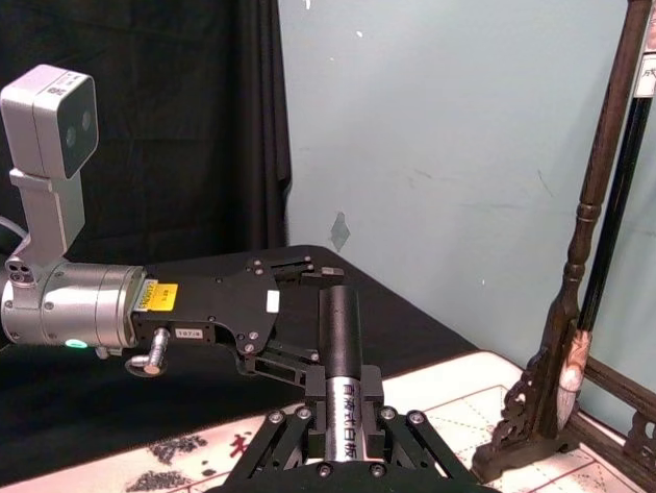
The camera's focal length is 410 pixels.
Identify whichever of the marker at [338, 358] and point [278, 388] lies farther from the camera. Tell me briefly.
=> Of the marker at [338, 358] and point [278, 388], the more distant from the viewpoint is point [278, 388].
How much farther off is point [447, 333] than point [534, 365], in centimetres? Tell me briefly.
=> Relative to the camera, point [447, 333] is deeper than point [534, 365] by 22.7 centimetres.
Tell me whether point [87, 298] is closer to the camera than point [151, 203].
=> yep
I'm wondering how far point [59, 266] is from the marker at [338, 358]. Measure in centimetres. Tell me briefly.
=> The distance of the marker at [338, 358] from point [59, 266] is about 22.1 centimetres.
Point [562, 471] is less than 20 centimetres from camera, true?
=> nope
